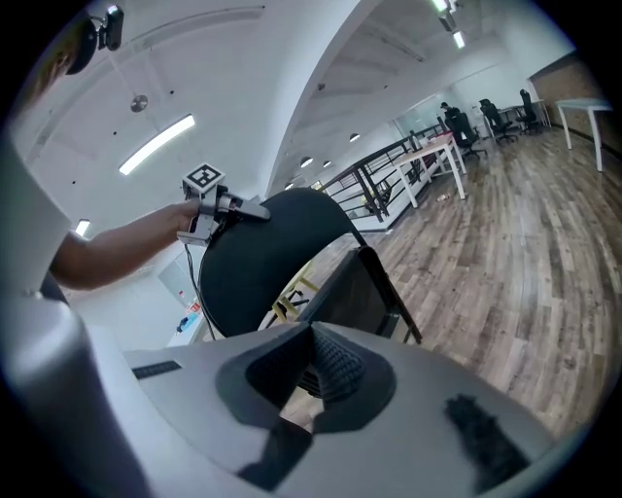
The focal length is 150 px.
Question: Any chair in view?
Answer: yes

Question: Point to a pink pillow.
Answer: No pink pillow in view, so I can't say.

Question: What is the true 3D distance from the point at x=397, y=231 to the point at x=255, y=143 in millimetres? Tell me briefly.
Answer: Around 3930 millimetres.

